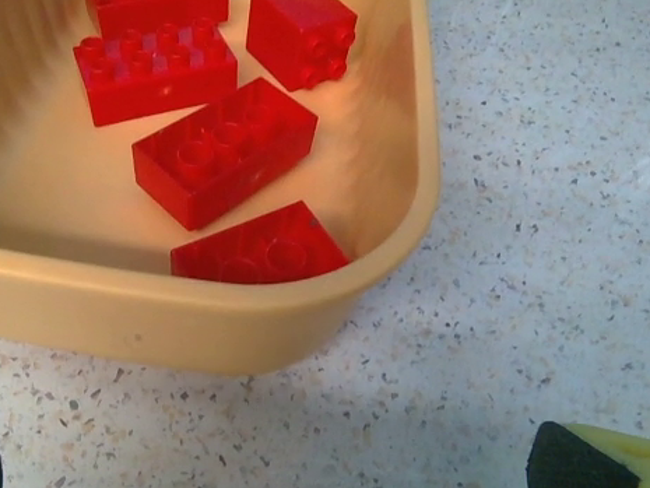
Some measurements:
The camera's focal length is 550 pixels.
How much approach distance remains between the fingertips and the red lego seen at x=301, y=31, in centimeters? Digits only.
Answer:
17
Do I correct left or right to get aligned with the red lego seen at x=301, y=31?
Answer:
right
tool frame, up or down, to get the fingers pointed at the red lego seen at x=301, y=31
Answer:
up
